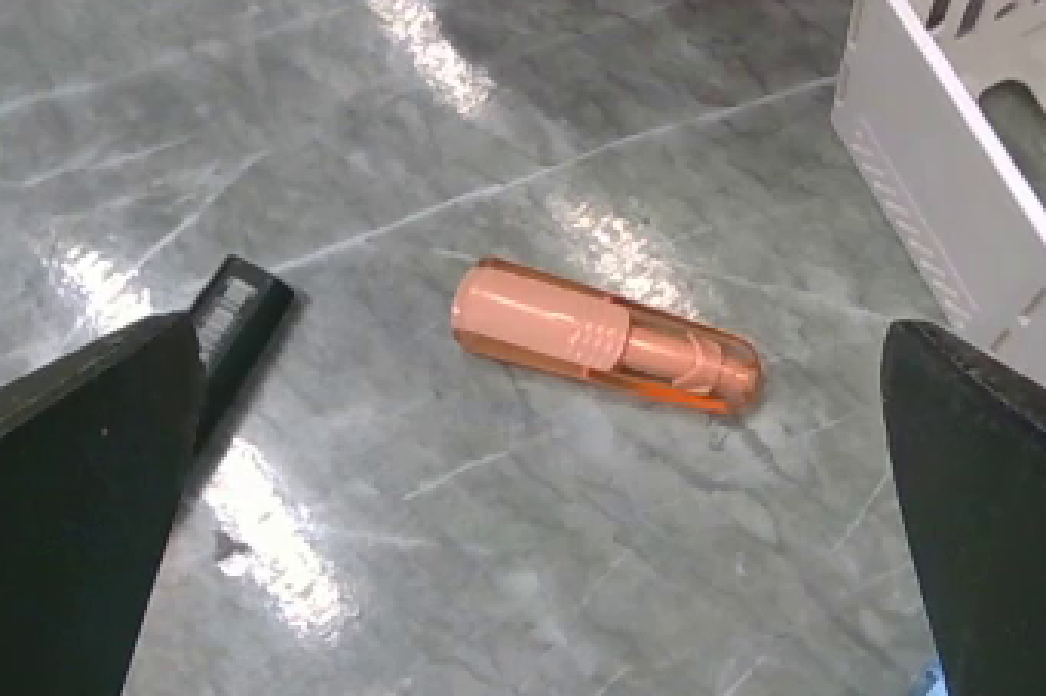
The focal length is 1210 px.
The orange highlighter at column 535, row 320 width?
2.4 cm.
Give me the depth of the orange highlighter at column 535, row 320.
33.0 cm.
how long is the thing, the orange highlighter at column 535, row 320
8.5 cm.
